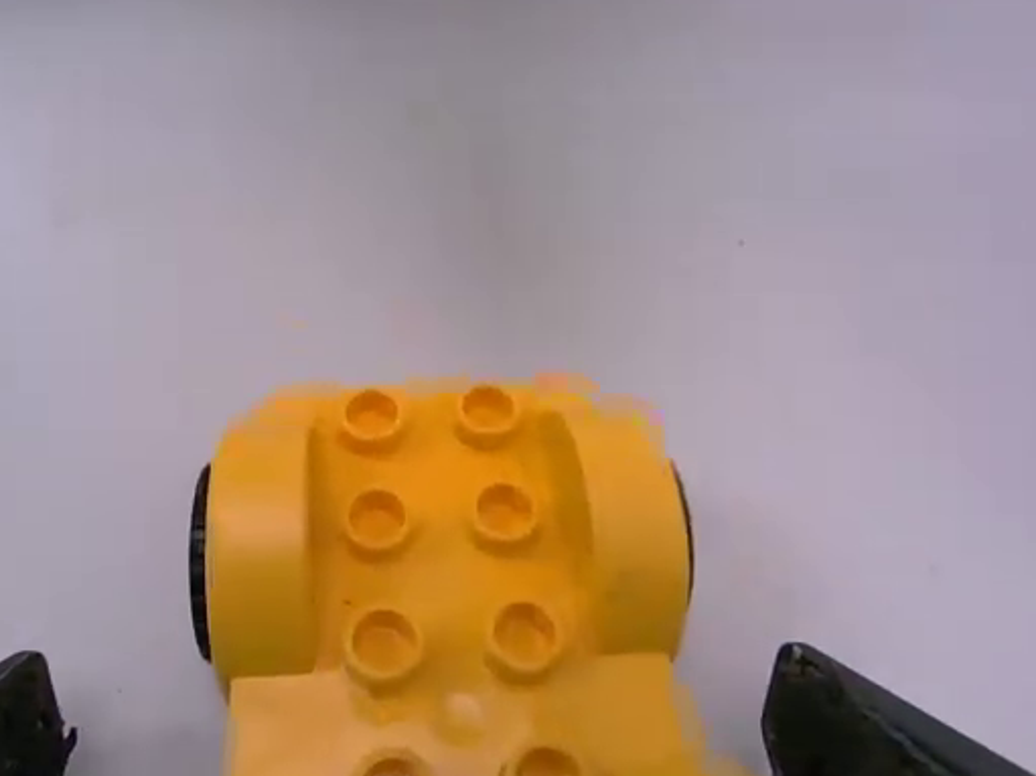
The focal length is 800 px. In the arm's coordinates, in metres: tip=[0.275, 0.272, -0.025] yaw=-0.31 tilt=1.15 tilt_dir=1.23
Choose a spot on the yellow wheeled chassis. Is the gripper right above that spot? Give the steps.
Yellow wheeled chassis: at (442, 556)
Spot straight below the gripper: (413, 693)
Gap right in the image: about 0.003 m
Gap up in the image: about 0.015 m
Image right, in the arm's axes = (cos(yaw), sin(yaw)) = (cos(-0.31), sin(-0.31)) = (0.952, -0.305)
Image up, in the arm's axes = (-sin(yaw), cos(yaw)) = (0.305, 0.952)
Move = gap right * image right + gap up * image up = 0.003 * (0.952, -0.305) + 0.015 * (0.305, 0.952) = (0.007, 0.013) m
Goal = tip + move = (0.275, 0.272) + (0.007, 0.013) = (0.282, 0.285) m
Distance to move = sqrt(0.007^2 + 0.013^2) = 0.015 m
Lined up (within 0.02 m)? 0.015 < 0.02, so yes
